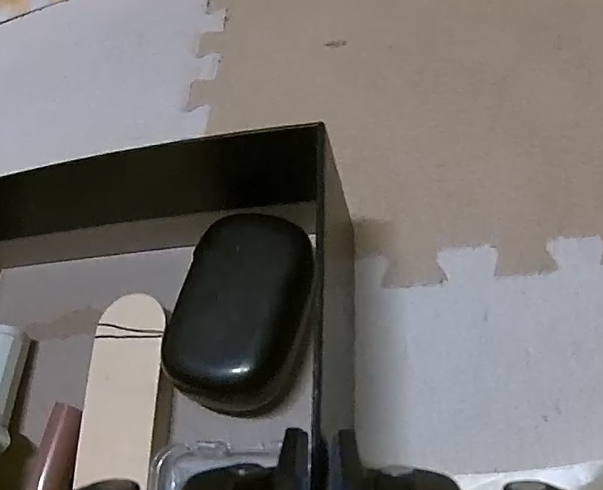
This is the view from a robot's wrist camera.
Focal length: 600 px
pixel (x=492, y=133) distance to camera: 280 mm
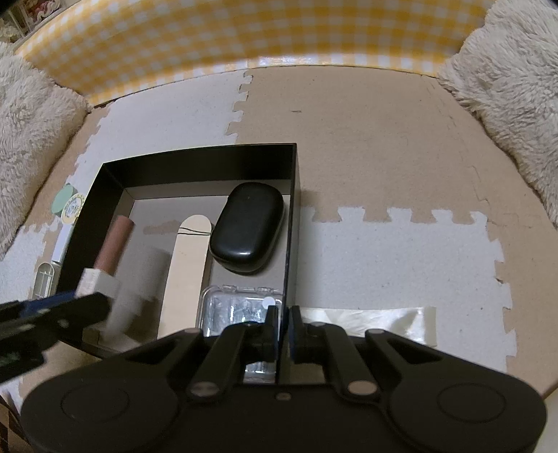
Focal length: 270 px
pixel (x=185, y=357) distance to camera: 64 mm
